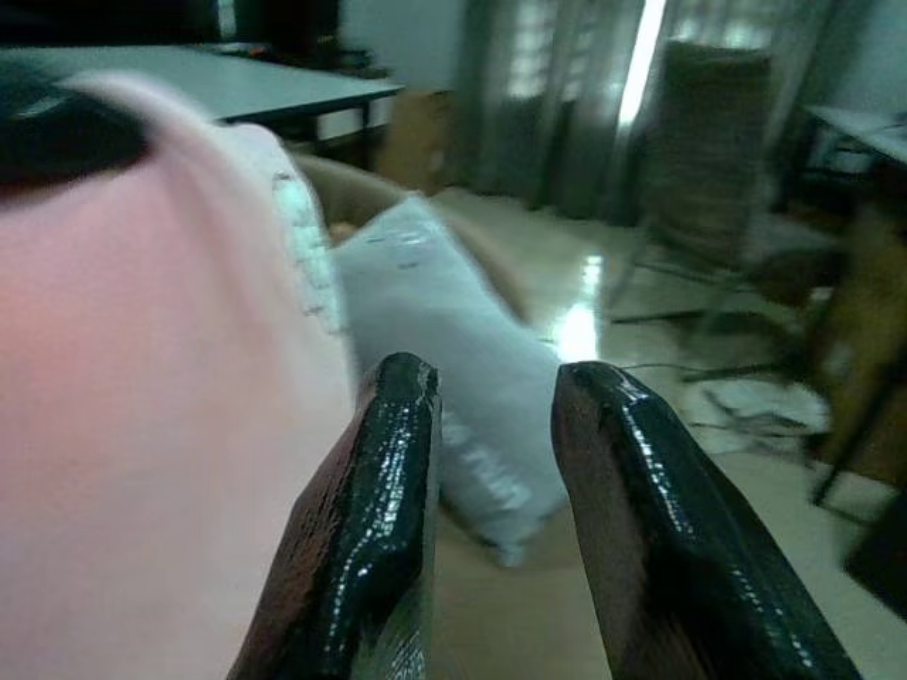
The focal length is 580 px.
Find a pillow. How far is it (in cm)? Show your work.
Position in the image: (420, 298)
Opposite edges: (371, 222), (552, 511)
Span in the image = √((552 - 371)² + (511 - 222)²) = 341 px
Physical span ≈ 38.6 cm
Distance = focal length · physical span / span in the image = 580 · 38.6 / 341 = 65.7 cm
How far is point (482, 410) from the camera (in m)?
0.578
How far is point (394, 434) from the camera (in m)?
0.071
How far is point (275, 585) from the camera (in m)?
0.060
